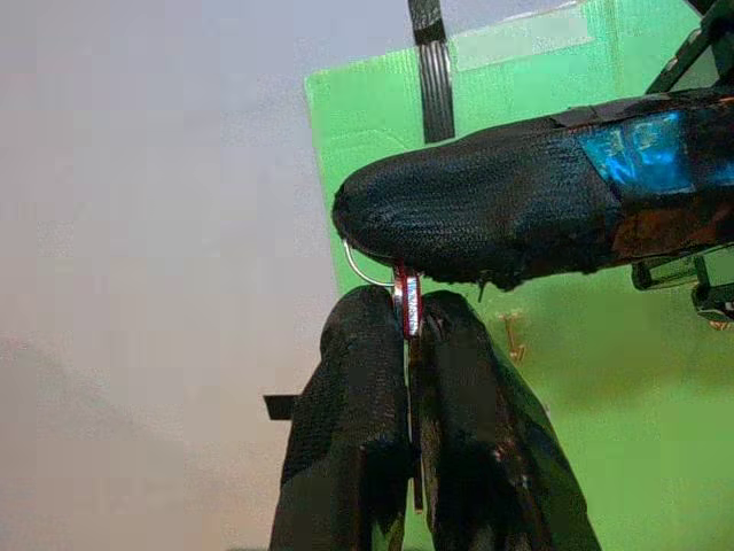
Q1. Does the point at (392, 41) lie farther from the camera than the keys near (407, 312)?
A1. yep

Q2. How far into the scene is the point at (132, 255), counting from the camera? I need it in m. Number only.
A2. 0.325

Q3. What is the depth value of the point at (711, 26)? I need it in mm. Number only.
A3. 91

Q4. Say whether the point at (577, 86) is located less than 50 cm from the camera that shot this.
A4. yep

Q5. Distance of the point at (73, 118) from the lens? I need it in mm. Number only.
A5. 327

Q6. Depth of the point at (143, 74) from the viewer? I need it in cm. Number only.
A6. 31.2

